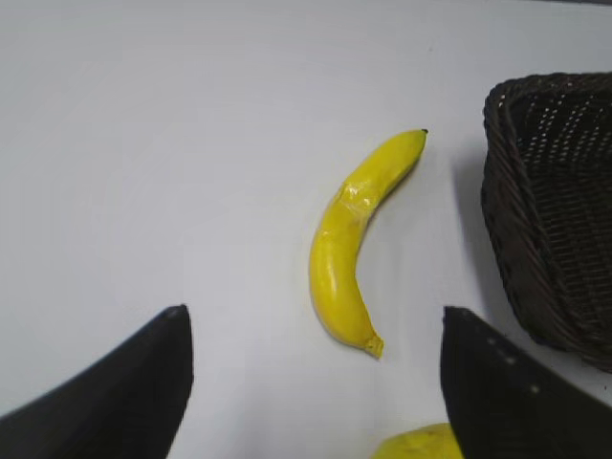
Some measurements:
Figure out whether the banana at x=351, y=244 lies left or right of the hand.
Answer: right
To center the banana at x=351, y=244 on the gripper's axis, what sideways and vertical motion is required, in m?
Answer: 0.028 right / 0.068 down
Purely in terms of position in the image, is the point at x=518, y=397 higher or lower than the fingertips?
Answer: lower
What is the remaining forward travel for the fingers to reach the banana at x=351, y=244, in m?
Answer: 0.215
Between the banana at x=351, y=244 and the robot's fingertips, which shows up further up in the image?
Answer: the banana at x=351, y=244
